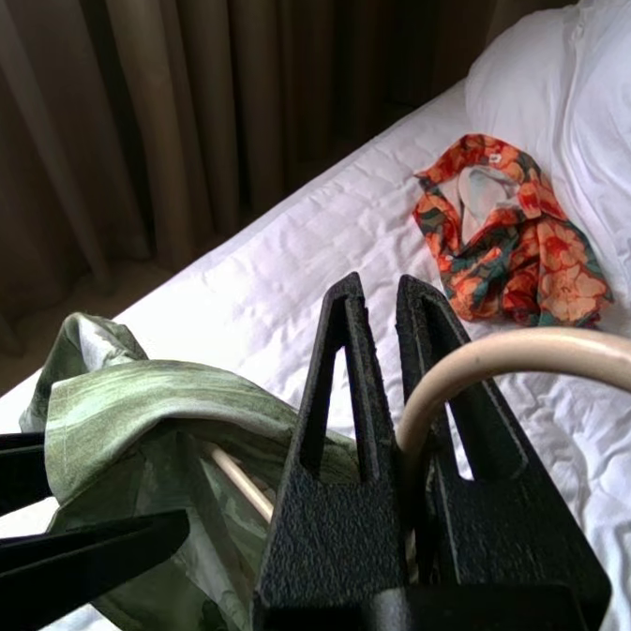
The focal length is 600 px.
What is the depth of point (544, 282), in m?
0.925
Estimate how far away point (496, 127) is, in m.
1.157
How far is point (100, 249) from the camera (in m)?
1.898
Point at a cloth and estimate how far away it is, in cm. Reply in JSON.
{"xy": [520, 272], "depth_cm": 93.5}
